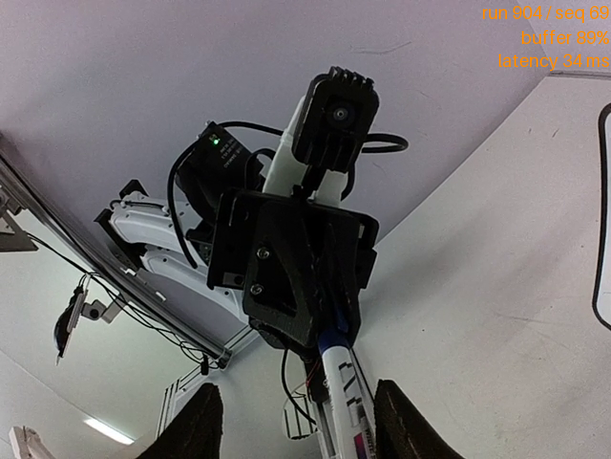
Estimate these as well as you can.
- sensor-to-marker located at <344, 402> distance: 9.0 cm
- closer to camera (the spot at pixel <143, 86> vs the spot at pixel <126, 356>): the spot at pixel <143, 86>
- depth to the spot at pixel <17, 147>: 48.6 cm
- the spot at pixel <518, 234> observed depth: 39.2 cm
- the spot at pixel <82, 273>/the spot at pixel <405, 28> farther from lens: the spot at pixel <82, 273>
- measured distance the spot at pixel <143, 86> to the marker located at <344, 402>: 58.4 cm
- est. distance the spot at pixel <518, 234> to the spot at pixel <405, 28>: 41.9 cm
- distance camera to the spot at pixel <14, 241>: 59.9 cm
